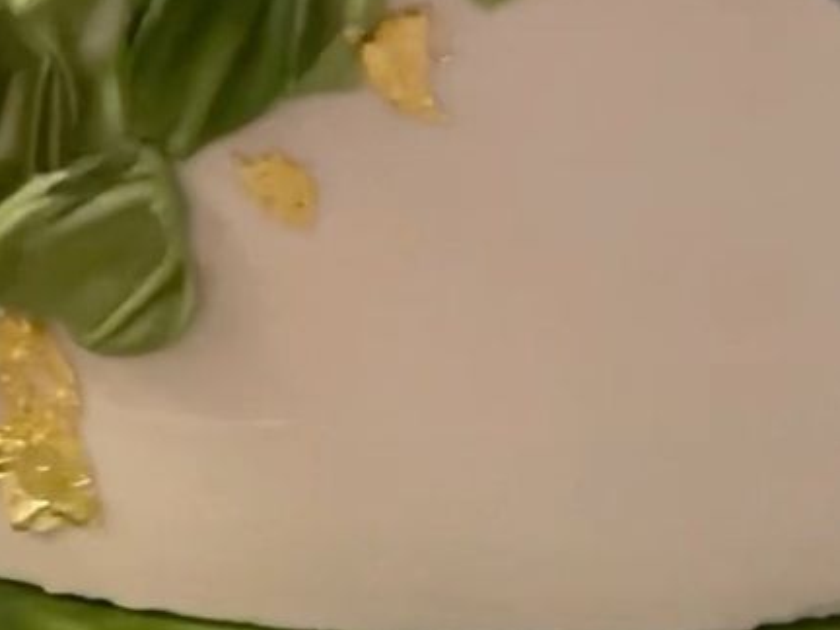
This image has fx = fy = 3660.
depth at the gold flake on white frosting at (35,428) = 330 millimeters
